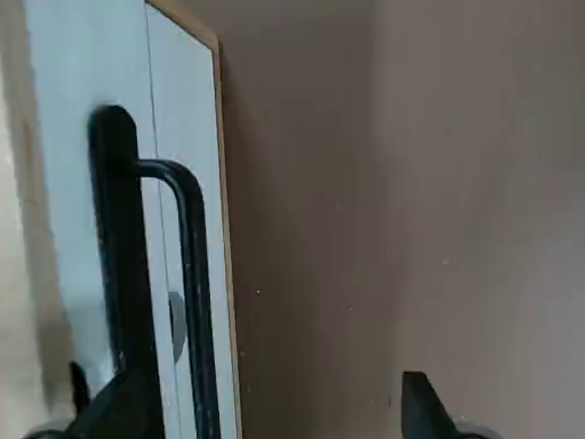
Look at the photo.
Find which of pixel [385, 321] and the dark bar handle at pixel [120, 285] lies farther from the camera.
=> pixel [385, 321]
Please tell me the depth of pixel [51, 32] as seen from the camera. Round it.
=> 14cm
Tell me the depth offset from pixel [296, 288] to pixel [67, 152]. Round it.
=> -19cm
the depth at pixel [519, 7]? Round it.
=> 28cm
